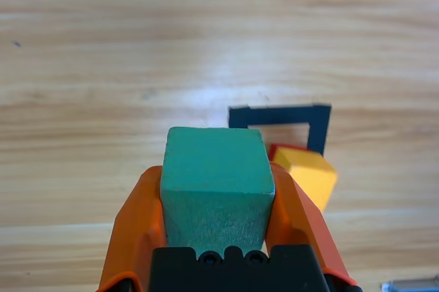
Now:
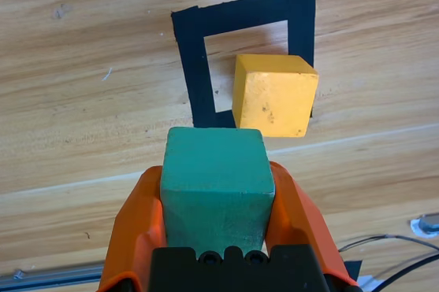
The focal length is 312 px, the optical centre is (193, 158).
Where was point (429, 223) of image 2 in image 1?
[396, 288]
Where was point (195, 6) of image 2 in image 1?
[248, 107]
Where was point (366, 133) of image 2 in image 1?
[355, 210]
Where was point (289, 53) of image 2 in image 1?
[308, 147]
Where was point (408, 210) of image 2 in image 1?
[380, 276]
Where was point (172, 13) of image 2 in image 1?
[230, 108]
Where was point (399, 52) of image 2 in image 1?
[383, 156]
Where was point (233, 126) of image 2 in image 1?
hidden
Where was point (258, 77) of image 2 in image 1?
[298, 170]
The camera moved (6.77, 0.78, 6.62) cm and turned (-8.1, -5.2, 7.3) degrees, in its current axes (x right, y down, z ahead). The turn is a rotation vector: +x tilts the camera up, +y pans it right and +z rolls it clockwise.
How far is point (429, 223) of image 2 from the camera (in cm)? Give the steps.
Match in image 1: (396, 288)
Lens distortion: too large to triangulate
Depth by eye ~ 32.6 cm
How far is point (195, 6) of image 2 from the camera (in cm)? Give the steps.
Match in image 1: (248, 107)
Lens distortion: small
Corrected for the turn = (248, 107) rotated by (8.1, 5.2, -7.3) degrees = (270, 50)
Parallax in x = 270 - 195 = 75 px
Pixels from centre = 270 - 193 = 77 px
Depth = (focal length * move right - pixels from centre * move ahead) / parallax = (312 * 6.77 - 77 * 6.62) / 75 = (2112.24 - 509.74) / 75 = 1602.5 / 75 = 21.4 cm
